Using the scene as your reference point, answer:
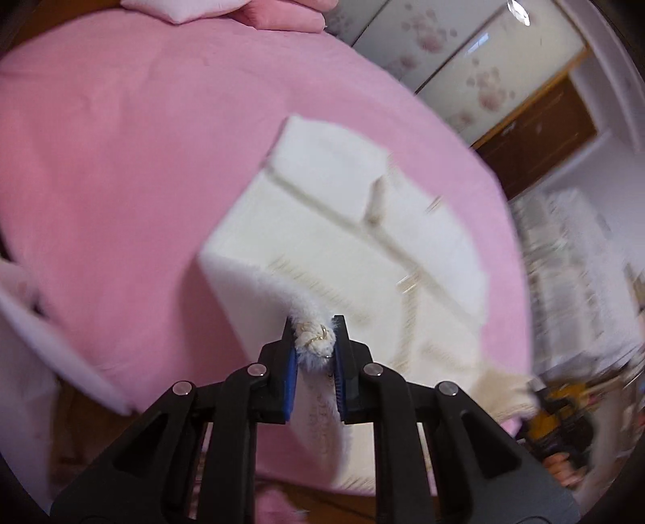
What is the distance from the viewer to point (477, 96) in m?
1.791

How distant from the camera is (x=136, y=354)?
173 mm

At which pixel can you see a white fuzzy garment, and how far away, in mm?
(346, 225), 359 mm

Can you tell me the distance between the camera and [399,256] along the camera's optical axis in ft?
1.258

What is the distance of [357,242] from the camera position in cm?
35.4

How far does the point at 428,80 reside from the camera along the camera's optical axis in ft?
6.214

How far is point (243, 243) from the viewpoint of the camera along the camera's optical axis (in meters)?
0.274

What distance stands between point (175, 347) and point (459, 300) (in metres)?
0.470

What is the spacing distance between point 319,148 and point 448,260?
333 mm

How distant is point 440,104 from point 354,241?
2721 mm

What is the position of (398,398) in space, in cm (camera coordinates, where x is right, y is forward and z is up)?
(2.5, 6.6, -4.2)

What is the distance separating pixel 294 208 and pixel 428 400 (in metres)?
0.294

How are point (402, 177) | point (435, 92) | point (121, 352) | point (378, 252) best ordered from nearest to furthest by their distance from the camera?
point (121, 352) → point (378, 252) → point (402, 177) → point (435, 92)

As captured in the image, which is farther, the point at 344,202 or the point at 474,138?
the point at 474,138

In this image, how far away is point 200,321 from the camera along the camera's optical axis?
0.718 feet

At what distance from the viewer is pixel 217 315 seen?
0.231 m

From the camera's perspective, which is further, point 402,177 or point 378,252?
point 402,177

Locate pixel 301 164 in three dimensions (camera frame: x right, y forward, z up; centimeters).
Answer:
(-2.7, 37.3, 15.5)

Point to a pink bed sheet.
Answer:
(121, 162)
